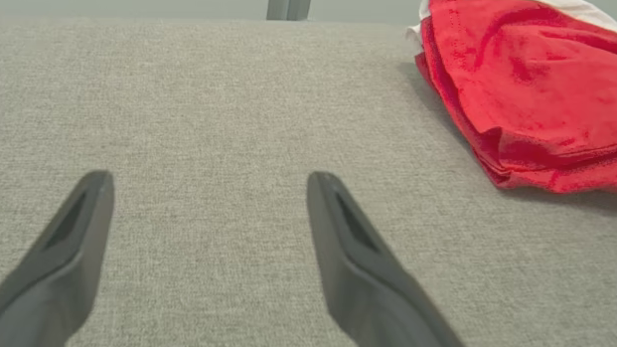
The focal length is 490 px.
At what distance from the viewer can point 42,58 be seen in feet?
0.959

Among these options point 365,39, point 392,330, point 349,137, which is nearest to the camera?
point 392,330

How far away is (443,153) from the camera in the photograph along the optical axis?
0.935 ft

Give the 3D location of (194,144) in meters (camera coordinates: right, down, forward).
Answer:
(-0.059, -0.015, 0.250)

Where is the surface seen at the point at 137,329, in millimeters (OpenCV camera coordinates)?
(-61, 57, 167)

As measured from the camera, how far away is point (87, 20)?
1.143ft

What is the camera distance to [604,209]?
27.3 centimetres

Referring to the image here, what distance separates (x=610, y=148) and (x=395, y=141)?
0.096 metres

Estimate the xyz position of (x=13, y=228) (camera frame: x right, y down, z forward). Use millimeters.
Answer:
(-123, 24, 184)

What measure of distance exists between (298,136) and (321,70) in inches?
3.25

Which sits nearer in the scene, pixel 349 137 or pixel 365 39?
pixel 349 137

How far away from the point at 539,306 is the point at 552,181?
7.0 cm

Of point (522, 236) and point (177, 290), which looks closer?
point (177, 290)

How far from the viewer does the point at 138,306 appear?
17.3 centimetres

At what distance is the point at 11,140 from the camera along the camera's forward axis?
22.4 centimetres

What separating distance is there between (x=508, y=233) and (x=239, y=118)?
0.469 ft

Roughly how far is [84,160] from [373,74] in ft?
0.665

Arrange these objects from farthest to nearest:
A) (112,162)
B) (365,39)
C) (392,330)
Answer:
(365,39)
(112,162)
(392,330)

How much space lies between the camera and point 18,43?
0.304 metres

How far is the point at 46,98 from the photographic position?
25.7 cm

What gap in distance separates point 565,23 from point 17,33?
358mm

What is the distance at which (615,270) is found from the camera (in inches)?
9.54

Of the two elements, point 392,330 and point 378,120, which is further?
point 378,120
